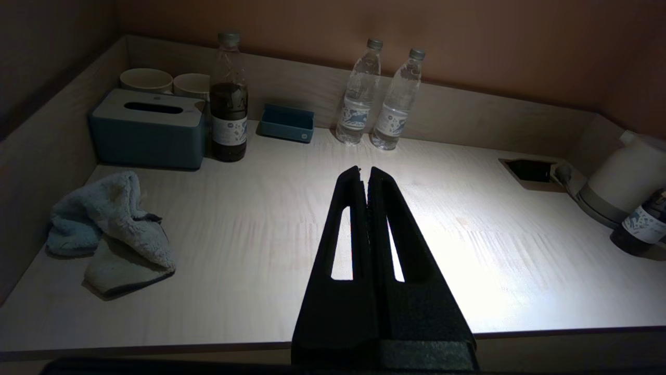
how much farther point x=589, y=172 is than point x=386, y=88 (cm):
16.8
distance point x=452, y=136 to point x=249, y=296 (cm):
68.1
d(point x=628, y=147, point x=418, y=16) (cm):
52.9
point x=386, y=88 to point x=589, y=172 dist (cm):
63.7
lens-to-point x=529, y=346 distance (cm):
50.9
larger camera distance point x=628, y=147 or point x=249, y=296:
point x=628, y=147
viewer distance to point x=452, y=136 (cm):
88.8
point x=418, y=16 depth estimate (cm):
69.9
